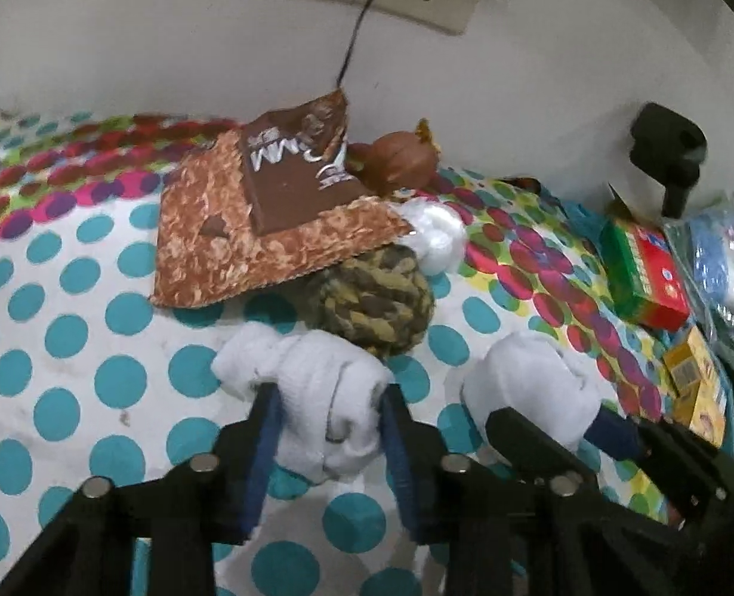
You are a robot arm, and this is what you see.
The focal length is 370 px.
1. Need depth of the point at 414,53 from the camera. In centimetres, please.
23.6 cm
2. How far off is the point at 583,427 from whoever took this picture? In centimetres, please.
12.5 cm
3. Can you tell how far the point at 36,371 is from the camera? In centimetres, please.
11.0 cm
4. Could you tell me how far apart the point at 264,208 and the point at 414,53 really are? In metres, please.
0.189 m
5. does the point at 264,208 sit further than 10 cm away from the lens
Yes
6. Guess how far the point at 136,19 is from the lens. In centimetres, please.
18.2 cm
